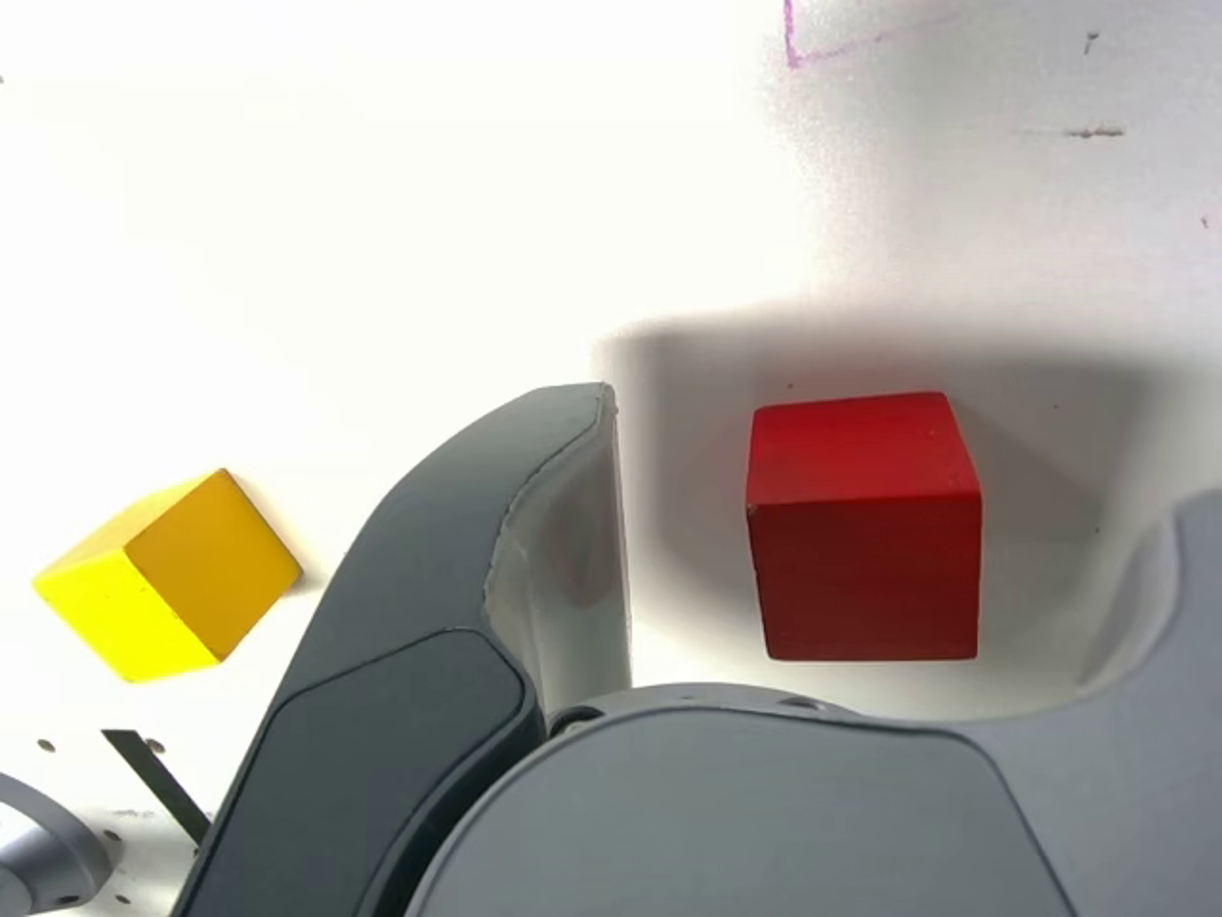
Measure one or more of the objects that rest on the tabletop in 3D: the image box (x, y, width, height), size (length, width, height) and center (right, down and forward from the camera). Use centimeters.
1. red cube: [747, 394, 236, 267], [4.0, 3.7, 4.1], [5.1, 1.2, 15.5] cm

